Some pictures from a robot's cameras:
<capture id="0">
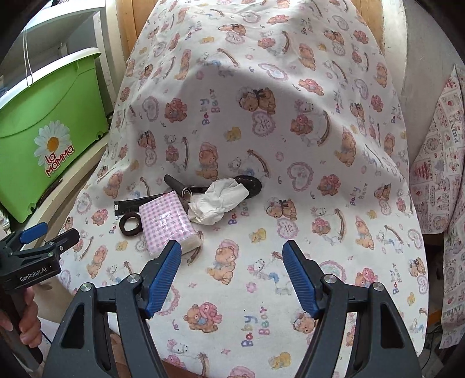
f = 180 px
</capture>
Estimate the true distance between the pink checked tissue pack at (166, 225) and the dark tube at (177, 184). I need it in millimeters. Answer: 57
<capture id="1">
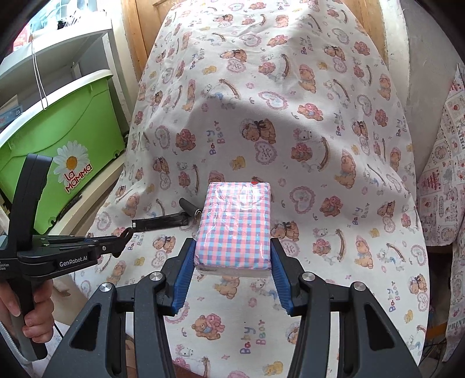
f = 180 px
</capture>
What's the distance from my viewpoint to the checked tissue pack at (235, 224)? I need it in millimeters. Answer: 118
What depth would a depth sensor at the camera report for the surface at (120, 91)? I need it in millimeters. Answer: 430
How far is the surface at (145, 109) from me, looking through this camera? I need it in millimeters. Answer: 314
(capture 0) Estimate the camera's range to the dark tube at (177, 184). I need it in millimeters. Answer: 209
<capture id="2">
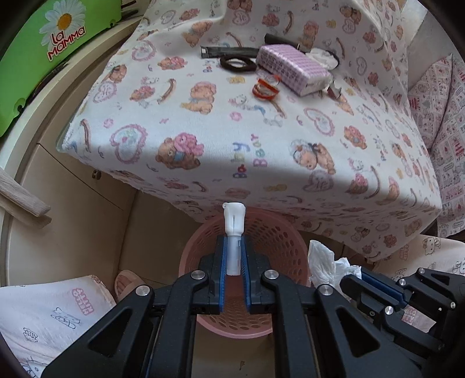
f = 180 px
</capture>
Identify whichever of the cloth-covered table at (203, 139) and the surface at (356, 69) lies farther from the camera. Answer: surface at (356, 69)
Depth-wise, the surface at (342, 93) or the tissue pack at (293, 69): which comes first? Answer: tissue pack at (293, 69)
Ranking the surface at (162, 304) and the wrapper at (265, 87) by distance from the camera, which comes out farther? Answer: wrapper at (265, 87)
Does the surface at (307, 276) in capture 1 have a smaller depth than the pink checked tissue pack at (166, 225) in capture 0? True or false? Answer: True.
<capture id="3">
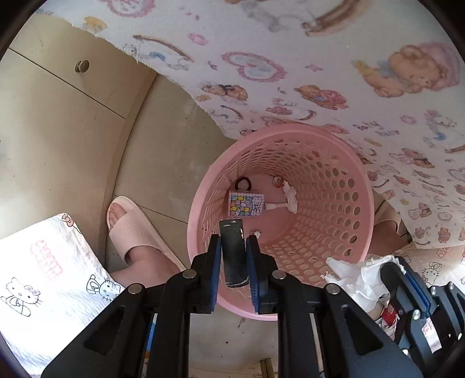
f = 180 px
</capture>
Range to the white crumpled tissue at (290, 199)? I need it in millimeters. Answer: 385
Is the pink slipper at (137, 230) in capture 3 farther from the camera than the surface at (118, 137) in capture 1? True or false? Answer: False.
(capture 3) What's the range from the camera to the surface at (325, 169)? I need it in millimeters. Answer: 240
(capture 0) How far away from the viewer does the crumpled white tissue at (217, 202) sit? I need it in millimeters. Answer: 195
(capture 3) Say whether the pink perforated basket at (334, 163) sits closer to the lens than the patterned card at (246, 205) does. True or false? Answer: True.
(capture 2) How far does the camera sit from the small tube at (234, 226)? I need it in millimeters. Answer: 127
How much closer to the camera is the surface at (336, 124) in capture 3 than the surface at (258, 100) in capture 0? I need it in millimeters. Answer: 38
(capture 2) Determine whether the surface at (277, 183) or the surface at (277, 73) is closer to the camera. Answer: surface at (277, 183)
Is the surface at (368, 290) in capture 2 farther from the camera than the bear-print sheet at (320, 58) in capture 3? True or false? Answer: True.
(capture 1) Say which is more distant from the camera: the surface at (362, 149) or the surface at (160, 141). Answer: surface at (160, 141)
